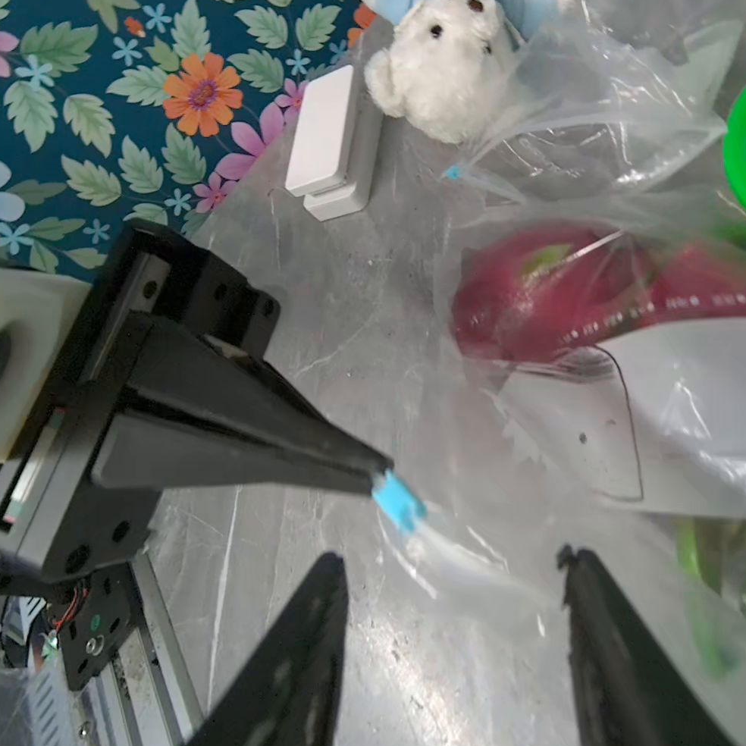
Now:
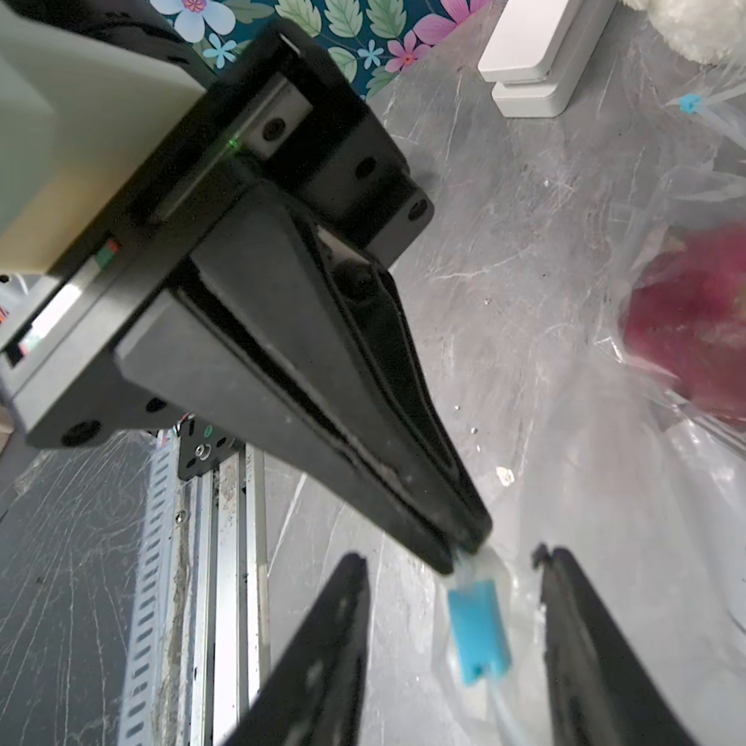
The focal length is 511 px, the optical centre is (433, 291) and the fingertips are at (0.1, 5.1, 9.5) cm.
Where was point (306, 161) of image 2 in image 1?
[177, 303]
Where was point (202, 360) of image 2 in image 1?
[160, 447]
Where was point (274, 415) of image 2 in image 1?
[223, 455]
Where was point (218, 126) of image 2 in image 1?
[109, 302]
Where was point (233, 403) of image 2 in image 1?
[192, 463]
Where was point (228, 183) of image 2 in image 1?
[134, 331]
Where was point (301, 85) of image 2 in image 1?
[158, 253]
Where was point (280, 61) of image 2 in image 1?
[139, 244]
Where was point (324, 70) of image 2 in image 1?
[172, 239]
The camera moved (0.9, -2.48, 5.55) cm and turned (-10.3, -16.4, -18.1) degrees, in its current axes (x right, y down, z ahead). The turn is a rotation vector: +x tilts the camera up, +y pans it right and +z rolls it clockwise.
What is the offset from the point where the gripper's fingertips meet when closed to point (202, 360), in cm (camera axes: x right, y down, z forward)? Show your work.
Match in image 1: (160, 447)
Lens distortion: small
With the camera's turn undone = (160, 447) rotated by (10.3, 16.4, 18.1) degrees = (313, 282)
Shift in x = 313 - 202 = 111 px
Pixels from centre = 313 - 433 = -120 px
Depth = (focal length · move right - pixels from centre · move ahead) / shift = (511 · 0.9 - (-120) · 5.55) / 111 = (459.9 - (-666)) / 111 = 1125.9 / 111 = 10.1 cm
Right of the camera = (x - centre x) · depth / focal length = (202 - 433) · 10.1 / 511 = -4.6 cm
Down from the camera = (y - centre y) · depth / focal length = (360 - 291) · 10.1 / 511 = 1.4 cm
From the fingertips = (right, down, depth) - fingertips = (-4.6, 1.4, 10.1) - (0.1, 5.1, 9.5) = (-4.7, -3.7, 0.6) cm
Between the fingers? no
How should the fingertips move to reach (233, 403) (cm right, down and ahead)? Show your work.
Match in image 1: (192, 463)
Lens distortion: small
With the camera's turn undone = (192, 463) rotated by (10.3, 16.4, 18.1) degrees = (334, 305)
Shift in x = 334 - 233 = 101 px
Pixels from centre = 334 - 433 = -99 px
Depth = (focal length · move right - pixels from centre · move ahead) / shift = (511 · 0.9 - (-99) · 5.55) / 101 = (459.9 - (-549.45)) / 101 = 1009.35 / 101 = 10.0 cm
Right of the camera = (x - centre x) · depth / focal length = (233 - 433) · 10.0 / 511 = -3.9 cm
Down from the camera = (y - centre y) · depth / focal length = (403 - 291) · 10.0 / 511 = 2.2 cm
From the fingertips = (right, down, depth) - fingertips = (-3.9, 2.2, 10.0) - (0.1, 5.1, 9.5) = (-4.0, -2.9, 0.5) cm
Between the fingers? no
